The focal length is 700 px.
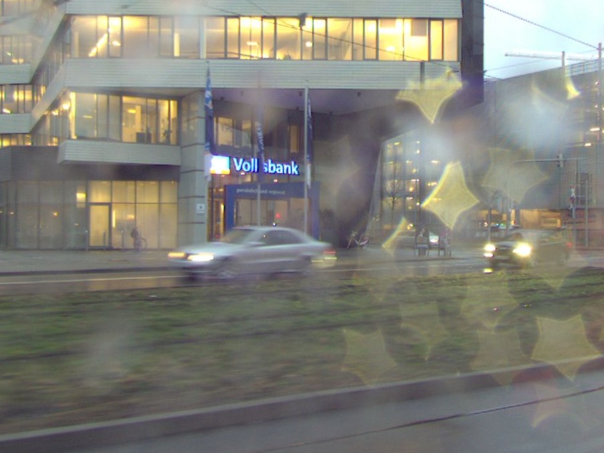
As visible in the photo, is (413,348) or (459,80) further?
(459,80)

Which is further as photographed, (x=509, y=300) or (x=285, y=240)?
(x=285, y=240)

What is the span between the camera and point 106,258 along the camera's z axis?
21.7m

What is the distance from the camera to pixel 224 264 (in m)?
18.6

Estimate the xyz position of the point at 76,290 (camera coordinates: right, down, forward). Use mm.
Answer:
(-4480, 1221, 13764)

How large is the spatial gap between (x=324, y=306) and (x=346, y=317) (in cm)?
121

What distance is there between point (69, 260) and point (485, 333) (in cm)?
1542

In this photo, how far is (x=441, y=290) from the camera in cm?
1436

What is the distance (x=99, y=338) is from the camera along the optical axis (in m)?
8.24

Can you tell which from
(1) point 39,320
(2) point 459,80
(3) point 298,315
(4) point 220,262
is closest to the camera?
(1) point 39,320

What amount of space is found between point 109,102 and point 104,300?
1080 inches

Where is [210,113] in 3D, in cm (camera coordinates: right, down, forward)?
(-341, -398, 2569)

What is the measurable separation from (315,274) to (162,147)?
22374 millimetres

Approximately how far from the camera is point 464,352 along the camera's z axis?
758 centimetres

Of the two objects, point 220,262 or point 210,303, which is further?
point 220,262

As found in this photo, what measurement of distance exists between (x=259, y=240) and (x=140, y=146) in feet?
68.4

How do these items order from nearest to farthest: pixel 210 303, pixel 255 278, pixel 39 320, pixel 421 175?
pixel 39 320
pixel 210 303
pixel 255 278
pixel 421 175

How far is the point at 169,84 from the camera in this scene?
122ft

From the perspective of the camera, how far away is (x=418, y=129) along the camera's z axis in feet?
111

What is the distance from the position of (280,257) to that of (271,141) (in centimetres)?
2568

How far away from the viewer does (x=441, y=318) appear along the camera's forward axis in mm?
10255

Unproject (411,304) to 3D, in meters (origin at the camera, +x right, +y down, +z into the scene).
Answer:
(1.83, 1.27, 11.97)

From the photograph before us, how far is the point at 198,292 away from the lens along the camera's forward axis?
1429cm
